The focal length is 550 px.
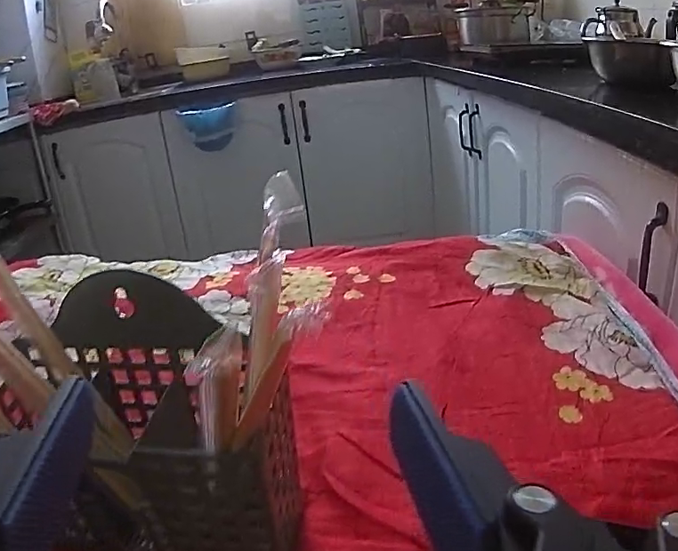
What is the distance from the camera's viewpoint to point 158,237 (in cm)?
173.1

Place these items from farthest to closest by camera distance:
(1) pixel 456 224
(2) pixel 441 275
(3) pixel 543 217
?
(1) pixel 456 224, (3) pixel 543 217, (2) pixel 441 275

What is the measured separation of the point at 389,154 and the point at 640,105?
1134 millimetres

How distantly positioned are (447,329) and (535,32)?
1406 millimetres

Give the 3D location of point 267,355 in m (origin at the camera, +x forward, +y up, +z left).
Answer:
(0.190, -0.028, 0.025)

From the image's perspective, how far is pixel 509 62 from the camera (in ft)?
3.59

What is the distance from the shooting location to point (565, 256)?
1.960ft

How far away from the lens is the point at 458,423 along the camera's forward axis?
36.2 cm

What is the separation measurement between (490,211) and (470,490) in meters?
1.17

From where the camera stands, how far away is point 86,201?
1.65 meters

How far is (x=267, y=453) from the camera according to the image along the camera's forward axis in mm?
229

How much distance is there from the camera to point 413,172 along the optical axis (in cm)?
168.6

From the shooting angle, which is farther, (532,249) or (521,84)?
(521,84)

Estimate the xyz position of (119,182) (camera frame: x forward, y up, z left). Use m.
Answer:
(1.638, 0.300, 0.699)

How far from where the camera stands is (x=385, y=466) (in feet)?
1.08

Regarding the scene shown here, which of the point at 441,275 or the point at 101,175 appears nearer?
the point at 441,275

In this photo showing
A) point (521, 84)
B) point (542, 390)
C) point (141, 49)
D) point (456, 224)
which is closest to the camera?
point (542, 390)

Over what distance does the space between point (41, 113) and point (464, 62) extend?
1.27m

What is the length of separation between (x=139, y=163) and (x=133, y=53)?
24.88 inches

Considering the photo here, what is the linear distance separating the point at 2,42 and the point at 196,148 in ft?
3.02

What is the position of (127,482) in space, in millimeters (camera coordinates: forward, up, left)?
(235, -101, 98)

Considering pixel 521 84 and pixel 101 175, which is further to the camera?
pixel 101 175

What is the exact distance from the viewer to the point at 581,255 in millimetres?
604
